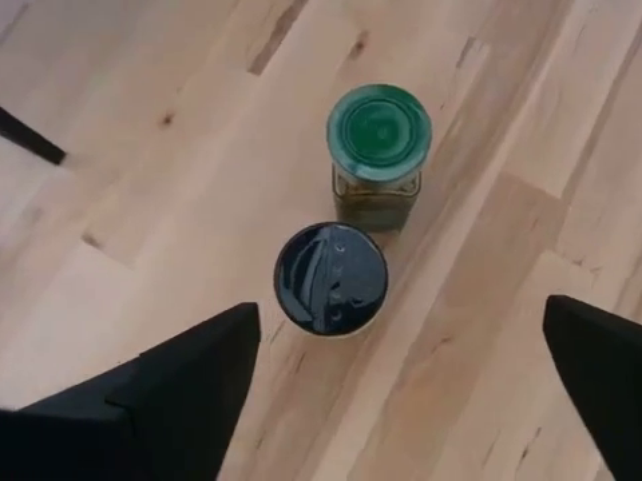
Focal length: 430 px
Prompt: Quick check: is the round dark lid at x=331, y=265 within 11 millimetres of the gripper's aim line?
Response: No.

Prompt: The round dark lid stays where it is. Does the green-lidded jar need to move up or down in the image to get there?
Response: Down.

